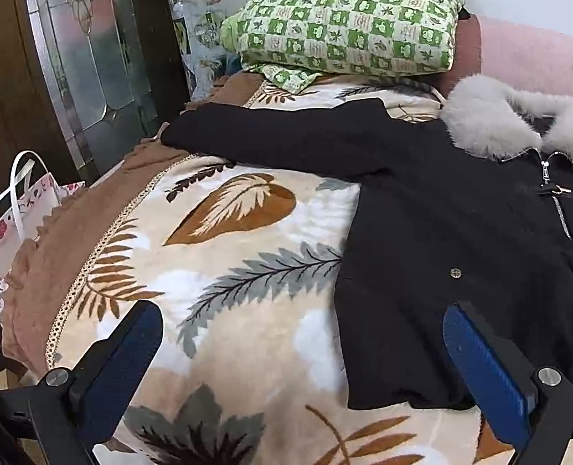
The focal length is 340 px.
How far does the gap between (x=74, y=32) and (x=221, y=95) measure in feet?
1.62

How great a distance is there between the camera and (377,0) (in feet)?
1.83

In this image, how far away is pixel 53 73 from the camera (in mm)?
671

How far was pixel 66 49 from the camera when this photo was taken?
0.68 m

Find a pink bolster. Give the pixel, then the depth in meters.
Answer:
(571, 80), 0.498 meters

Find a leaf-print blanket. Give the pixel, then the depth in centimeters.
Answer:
(239, 267), 34.3 centimeters

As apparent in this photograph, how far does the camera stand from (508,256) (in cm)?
26.1

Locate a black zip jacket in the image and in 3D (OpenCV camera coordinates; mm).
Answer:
(500,246), at (194, 16, 267)

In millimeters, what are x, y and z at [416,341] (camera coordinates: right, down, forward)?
(91, 79, 223)

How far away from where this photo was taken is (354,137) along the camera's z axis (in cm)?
45.1

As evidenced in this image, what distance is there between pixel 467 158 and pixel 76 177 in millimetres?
949

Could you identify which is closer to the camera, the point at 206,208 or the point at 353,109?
the point at 206,208

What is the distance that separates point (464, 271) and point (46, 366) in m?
0.44

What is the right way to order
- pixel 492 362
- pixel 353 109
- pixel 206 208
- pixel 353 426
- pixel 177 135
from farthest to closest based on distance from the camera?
pixel 177 135 > pixel 353 109 > pixel 206 208 > pixel 353 426 > pixel 492 362

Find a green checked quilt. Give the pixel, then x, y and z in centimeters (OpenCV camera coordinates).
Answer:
(351, 14), at (12.8, -44.4, 58.4)

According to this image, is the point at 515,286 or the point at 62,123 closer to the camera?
the point at 515,286

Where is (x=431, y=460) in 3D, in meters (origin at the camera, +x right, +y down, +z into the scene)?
(0.102, 0.171, 0.192)

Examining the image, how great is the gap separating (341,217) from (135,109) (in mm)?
885

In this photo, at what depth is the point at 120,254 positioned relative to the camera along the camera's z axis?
37.6cm

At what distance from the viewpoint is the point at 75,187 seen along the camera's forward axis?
624mm

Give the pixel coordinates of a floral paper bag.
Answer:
(14, 235)

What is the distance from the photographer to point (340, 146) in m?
0.45

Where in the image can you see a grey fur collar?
[527, 124]
